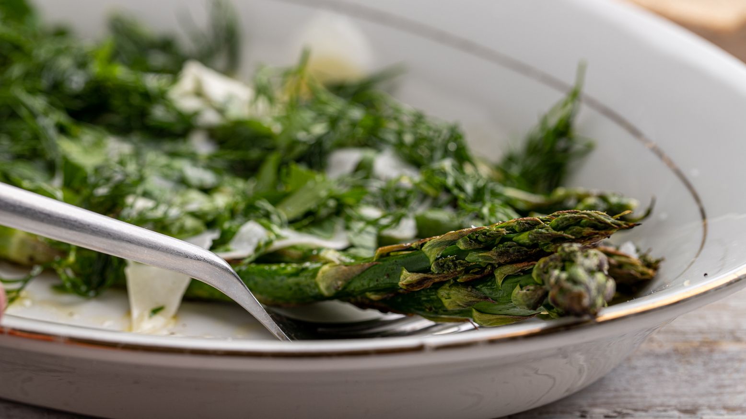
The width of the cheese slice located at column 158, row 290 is 1.9 centimeters.
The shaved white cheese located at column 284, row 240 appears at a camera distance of 31.8 centimeters.
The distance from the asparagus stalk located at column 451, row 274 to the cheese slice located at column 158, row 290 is 9.6 centimeters.
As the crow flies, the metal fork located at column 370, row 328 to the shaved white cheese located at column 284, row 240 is 3.8 centimeters.
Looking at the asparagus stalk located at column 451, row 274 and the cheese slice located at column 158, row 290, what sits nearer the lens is the asparagus stalk.
